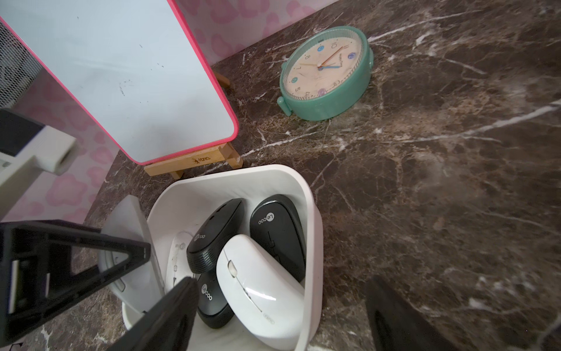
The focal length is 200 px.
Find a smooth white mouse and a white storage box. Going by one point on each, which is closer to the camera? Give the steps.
Smooth white mouse: pixel (263, 293), depth ≈ 17.1 cm
White storage box: pixel (193, 196), depth ≈ 29.4 cm
Compare the depths: 17.1 < 29.4
Closer to the camera: smooth white mouse
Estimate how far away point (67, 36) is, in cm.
25.9
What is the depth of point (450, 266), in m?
0.157
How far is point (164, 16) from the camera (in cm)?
20.3
